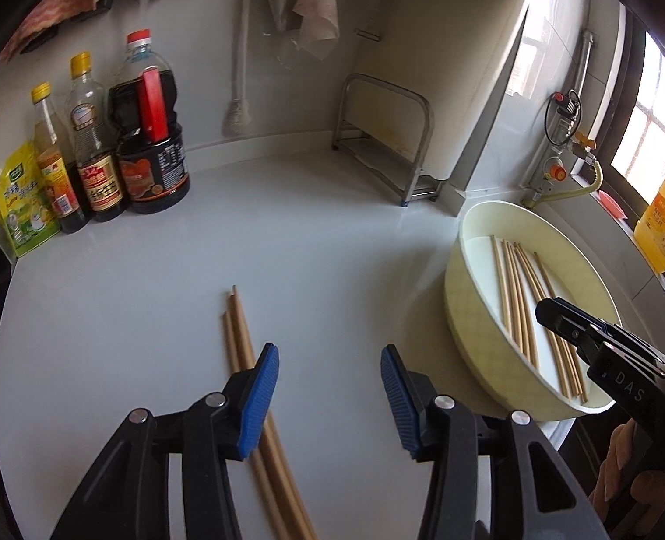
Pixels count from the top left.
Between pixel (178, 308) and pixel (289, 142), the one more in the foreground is pixel (178, 308).
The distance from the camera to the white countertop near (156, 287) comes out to 23.9cm.
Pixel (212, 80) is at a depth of 31.0cm.
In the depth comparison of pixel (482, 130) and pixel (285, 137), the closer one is pixel (482, 130).
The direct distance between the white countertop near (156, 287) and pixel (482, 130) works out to 47.1cm.
